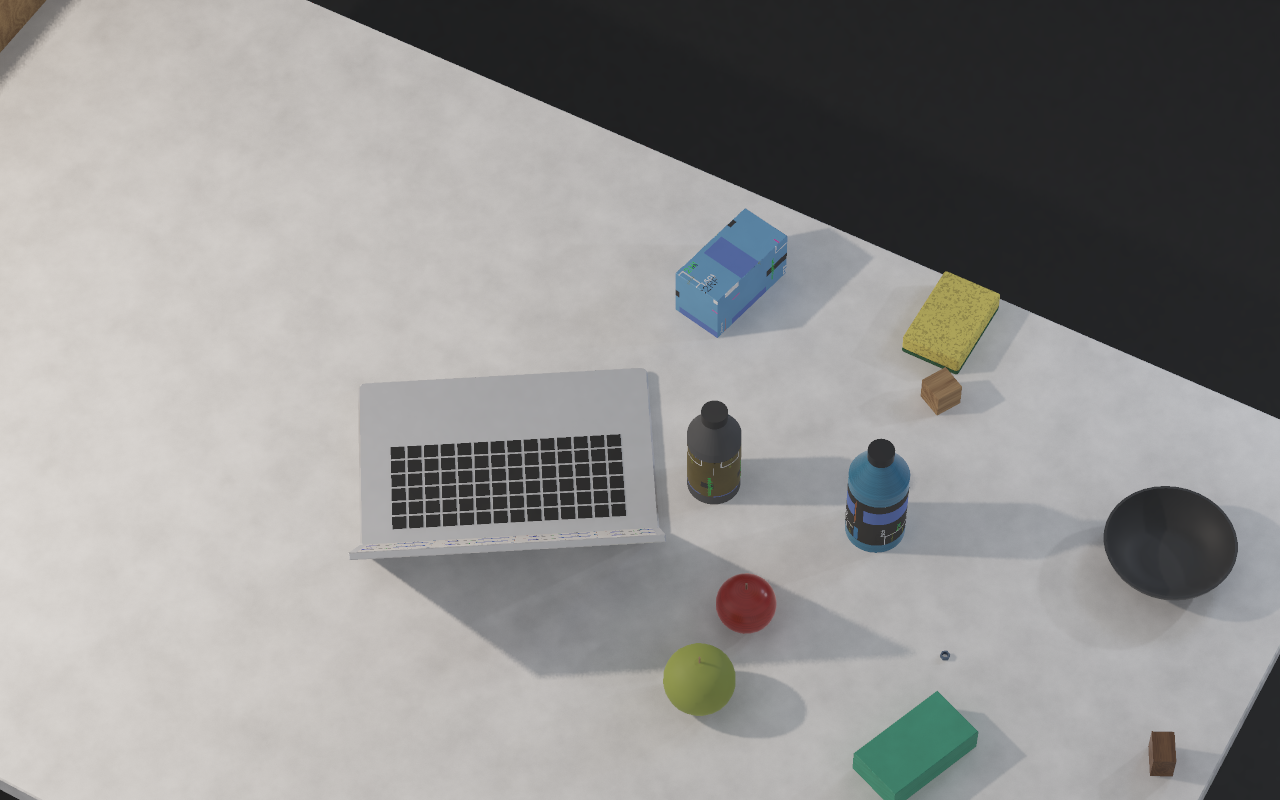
How distant is the block at 941,391 from the box at 731,272 (metres)? Digits only.
Answer: 0.28
What's the camera depth reading for the bowl at 1170,543 (metres)? Digits only.
Answer: 3.73
Need depth of the box at 731,272 from the camera. I need it in metres. Digits only.
Answer: 3.87
Need depth of the spot at pixel 947,310 from the camera. I need it in metres. Digits only.
Answer: 3.89
